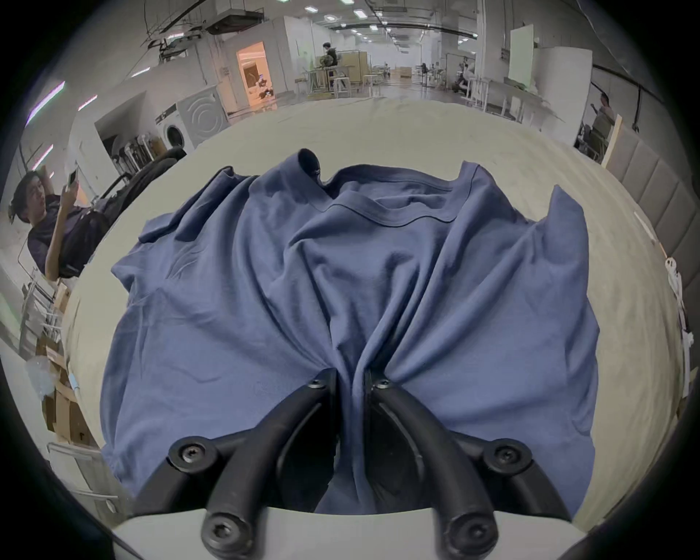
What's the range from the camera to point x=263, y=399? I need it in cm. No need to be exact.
Maybe 10 centimeters.
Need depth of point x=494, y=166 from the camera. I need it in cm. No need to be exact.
Somewhere near 22 centimeters.
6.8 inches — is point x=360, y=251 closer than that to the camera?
Yes
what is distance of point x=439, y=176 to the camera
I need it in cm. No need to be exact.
It's 21 centimeters away.
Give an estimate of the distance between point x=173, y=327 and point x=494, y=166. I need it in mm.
roughly 424 millimeters
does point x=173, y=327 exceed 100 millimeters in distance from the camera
Yes
